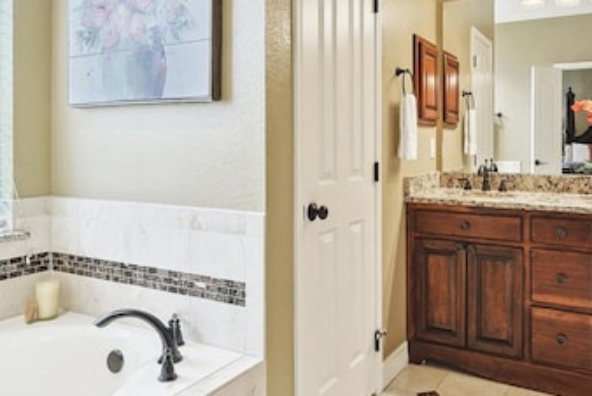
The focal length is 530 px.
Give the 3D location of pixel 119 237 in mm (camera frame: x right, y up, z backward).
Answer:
(-693, -144, -2222)

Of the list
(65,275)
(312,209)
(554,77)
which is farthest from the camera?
(554,77)

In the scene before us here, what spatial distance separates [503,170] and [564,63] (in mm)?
721

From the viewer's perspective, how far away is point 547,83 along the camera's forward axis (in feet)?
9.55

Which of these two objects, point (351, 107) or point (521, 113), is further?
point (521, 113)

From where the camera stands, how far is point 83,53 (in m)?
2.21

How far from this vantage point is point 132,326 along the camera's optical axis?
7.11ft

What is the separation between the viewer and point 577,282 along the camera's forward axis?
243 centimetres

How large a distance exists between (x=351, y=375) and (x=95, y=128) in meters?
1.53

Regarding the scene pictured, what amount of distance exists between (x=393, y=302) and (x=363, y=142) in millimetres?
913

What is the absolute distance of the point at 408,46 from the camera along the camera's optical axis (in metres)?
2.78

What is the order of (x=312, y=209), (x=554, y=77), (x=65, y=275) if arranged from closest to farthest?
(x=312, y=209) → (x=65, y=275) → (x=554, y=77)

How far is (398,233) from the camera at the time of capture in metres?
2.82

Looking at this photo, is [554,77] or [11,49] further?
[554,77]

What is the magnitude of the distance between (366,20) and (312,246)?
1.08 metres

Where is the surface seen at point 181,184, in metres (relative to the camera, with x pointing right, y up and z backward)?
(-0.42, 0.06, -2.01)

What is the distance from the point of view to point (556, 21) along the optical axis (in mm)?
2828

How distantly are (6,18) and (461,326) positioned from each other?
258cm

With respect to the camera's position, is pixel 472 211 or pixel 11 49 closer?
pixel 11 49

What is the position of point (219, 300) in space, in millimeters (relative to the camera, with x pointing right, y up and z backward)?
(-257, -349, -1946)

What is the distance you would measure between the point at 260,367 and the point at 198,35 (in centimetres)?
114

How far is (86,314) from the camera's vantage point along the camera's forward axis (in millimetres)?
2376

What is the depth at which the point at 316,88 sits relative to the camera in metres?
2.01
